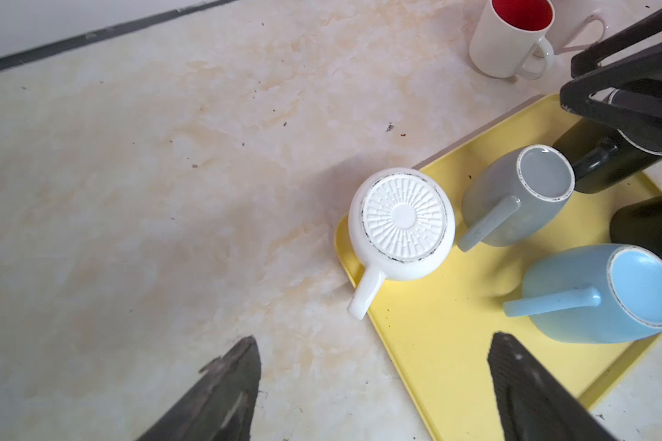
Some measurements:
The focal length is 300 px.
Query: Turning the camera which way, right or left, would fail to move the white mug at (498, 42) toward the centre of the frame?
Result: Left
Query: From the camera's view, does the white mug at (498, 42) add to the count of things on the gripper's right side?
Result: Yes
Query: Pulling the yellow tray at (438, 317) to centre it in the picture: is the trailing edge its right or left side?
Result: Right
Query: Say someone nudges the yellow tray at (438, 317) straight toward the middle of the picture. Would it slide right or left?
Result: Left
